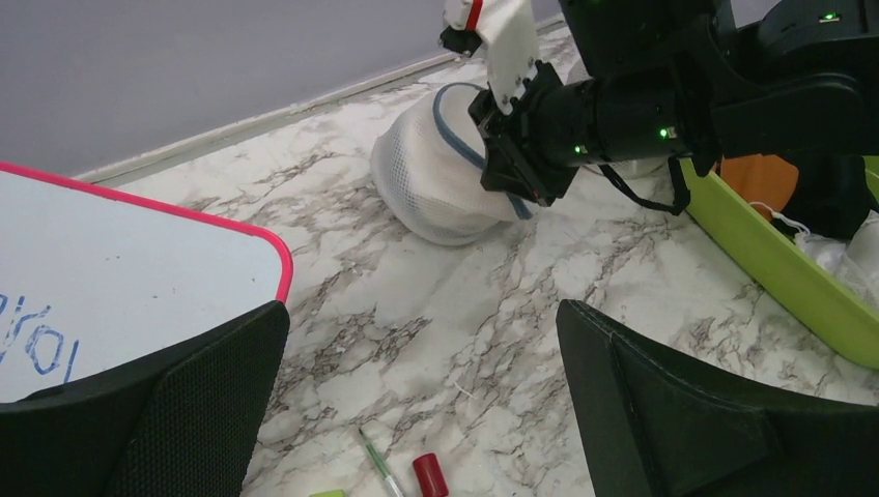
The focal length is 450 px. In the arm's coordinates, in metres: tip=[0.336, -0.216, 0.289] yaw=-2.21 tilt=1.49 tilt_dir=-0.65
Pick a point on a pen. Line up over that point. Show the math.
Pen: pixel (373, 455)
Where the gripper would land: (401, 467)
Gap right in the image ≈ -0.023 m
Gap up in the image ≈ 0.008 m
Image right, in the arm's axes = (cos(yaw), sin(yaw)) = (cos(-2.21), sin(-2.21)) = (-0.597, -0.803)
Image up, in the arm's axes = (-sin(yaw), cos(yaw)) = (0.803, -0.597)
Move = gap right × image right + gap up × image up = -0.023 × (-0.597, -0.803) + 0.008 × (0.803, -0.597) = (0.020, 0.014) m
Target = tip + move = (0.336, -0.216) + (0.020, 0.014) = (0.356, -0.202) m
Distance to move = √(0.020² + 0.014²) = 0.024 m
Lined up already (within 0.02 m)? 0.024 ≥ 0.02, so no
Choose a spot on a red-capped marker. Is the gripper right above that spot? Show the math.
Red-capped marker: pixel (425, 465)
Where the gripper would land: (401, 467)
Gap right in the image ≈ 0.018 m
Gap up in the image ≈ -0.001 m
Image right, in the arm's axes = (cos(yaw), sin(yaw)) = (cos(-2.21), sin(-2.21)) = (-0.597, -0.803)
Image up, in the arm's axes = (-sin(yaw), cos(yaw)) = (0.803, -0.597)
Move = gap right × image right + gap up × image up = 0.018 × (-0.597, -0.803) + (-0.001) × (0.803, -0.597) = (-0.012, -0.014) m
Target = tip + move = (0.336, -0.216) + (-0.012, -0.014) = (0.324, -0.230) m
Distance to move = √((-0.012)² + (-0.014)²) = 0.018 m
Lined up (within 0.02 m)? 0.018 < 0.02, so yes
